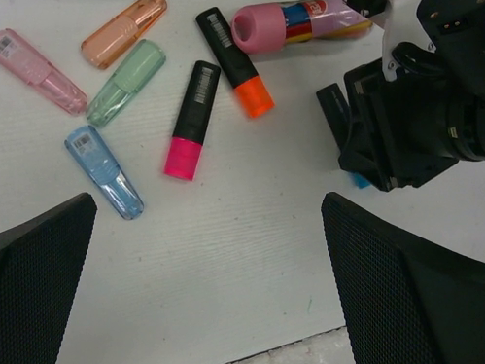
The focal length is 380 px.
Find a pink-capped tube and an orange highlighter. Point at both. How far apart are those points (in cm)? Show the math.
Pink-capped tube: pixel (296, 23), depth ≈ 32.9 cm
Orange highlighter: pixel (234, 61), depth ≈ 33.7 cm
Difference in the image plane ≈ 6.2 cm
Depth difference = 33.7 - 32.9 = 0.8 cm
Distance = sqrt(difference in the image plane^2 + depth difference^2) = sqrt(6.2^2 + 0.8^2) = 6.3 cm
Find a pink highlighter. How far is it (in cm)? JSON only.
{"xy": [192, 120], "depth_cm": 32.2}
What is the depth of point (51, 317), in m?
0.11
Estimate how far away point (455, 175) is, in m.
0.41
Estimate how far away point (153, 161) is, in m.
0.33
